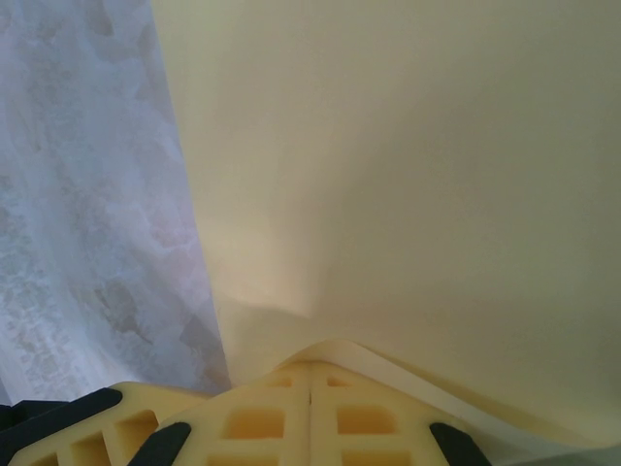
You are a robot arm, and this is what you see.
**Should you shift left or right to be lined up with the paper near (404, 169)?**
right

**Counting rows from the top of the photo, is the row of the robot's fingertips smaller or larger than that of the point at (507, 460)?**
smaller

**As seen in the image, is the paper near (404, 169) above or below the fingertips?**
above

